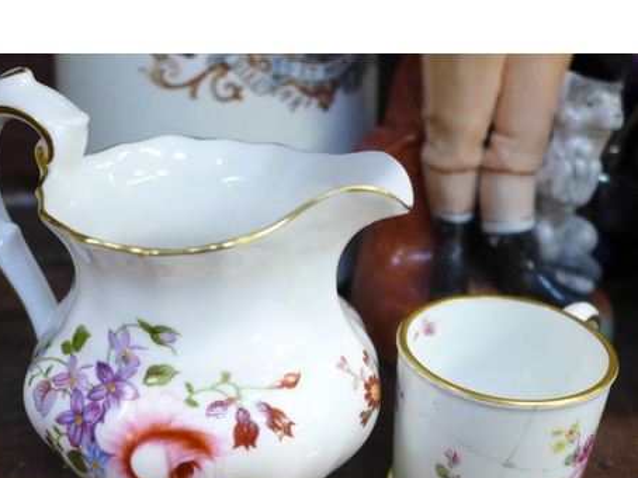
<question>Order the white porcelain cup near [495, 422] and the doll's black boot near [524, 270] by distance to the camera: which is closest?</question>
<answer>The white porcelain cup</answer>
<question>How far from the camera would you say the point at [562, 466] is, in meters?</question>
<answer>About 0.369 m</answer>
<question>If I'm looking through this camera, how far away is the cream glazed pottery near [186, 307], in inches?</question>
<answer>About 13.9 in</answer>
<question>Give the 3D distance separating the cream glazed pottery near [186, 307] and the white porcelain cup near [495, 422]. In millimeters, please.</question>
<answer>About 87 mm</answer>
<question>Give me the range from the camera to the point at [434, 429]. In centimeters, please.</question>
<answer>About 37.0 cm</answer>
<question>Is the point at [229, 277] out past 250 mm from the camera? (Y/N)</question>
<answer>Y</answer>
